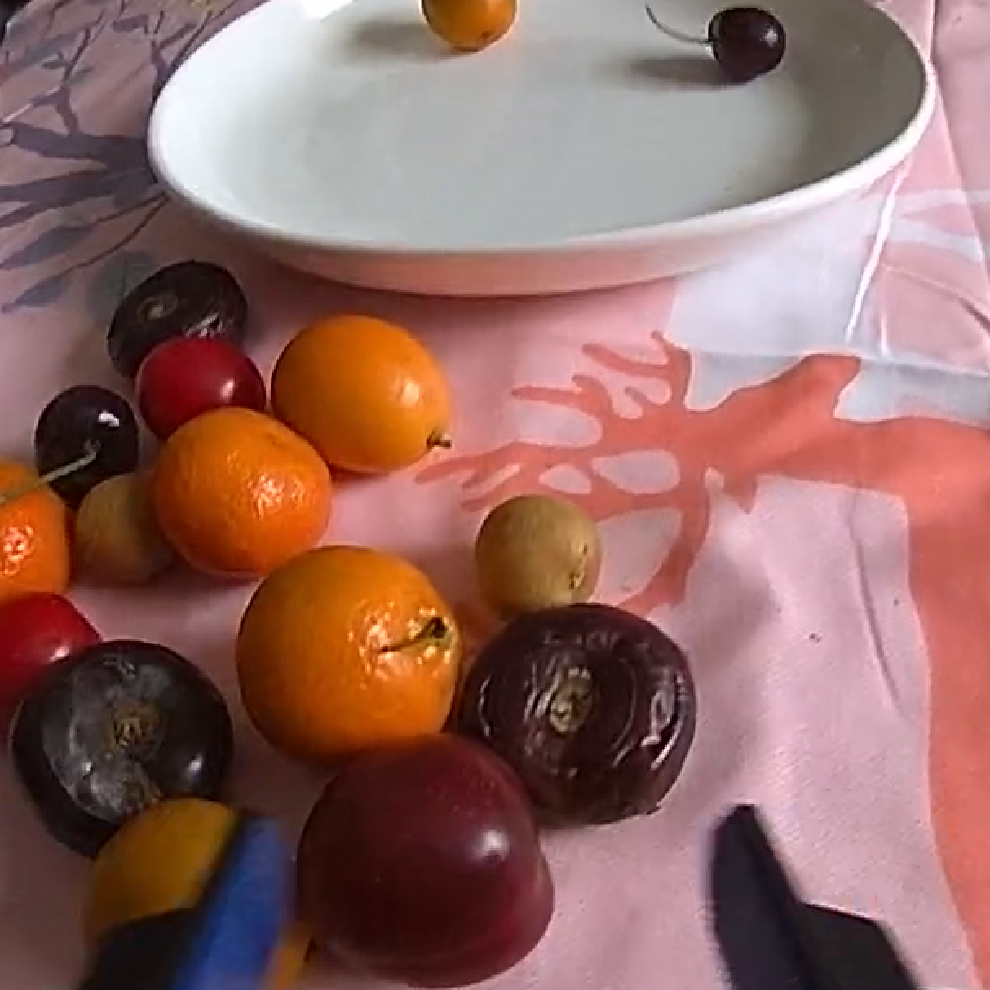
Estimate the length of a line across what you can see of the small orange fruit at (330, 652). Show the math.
Real size ≈ 3.8 cm
Edge pixels: (239, 678), (454, 619)
Size in the image = sqrt((454 - 239)^2 + (678 - 619)^2) = 223 px
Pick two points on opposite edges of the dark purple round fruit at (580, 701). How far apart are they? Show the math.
Real size ≈ 4.0 cm
Edge pixels: (505, 627), (670, 789)
Size in the image = sqrt((670 - 505)^2 + (789 - 627)^2) = 231 px
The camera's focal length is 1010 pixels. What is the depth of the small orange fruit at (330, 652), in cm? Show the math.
Depth = focal length * real size / size in the image = 1010 * 3.8 / 223 = 17.2 cm
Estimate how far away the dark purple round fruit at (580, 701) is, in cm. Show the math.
Depth = focal length * real size / size in the image = 1010 * 4.0 / 231 = 17.5 cm
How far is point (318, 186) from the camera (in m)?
0.301
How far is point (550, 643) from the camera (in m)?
0.174
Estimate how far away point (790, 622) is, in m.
0.191
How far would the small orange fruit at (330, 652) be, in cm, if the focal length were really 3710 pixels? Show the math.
Depth = focal length * real size / size in the image = 3710 * 3.8 / 223 = 63.2 cm
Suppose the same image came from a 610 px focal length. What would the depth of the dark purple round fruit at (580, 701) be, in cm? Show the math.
Depth = focal length * real size / size in the image = 610 * 4.0 / 231 = 10.6 cm
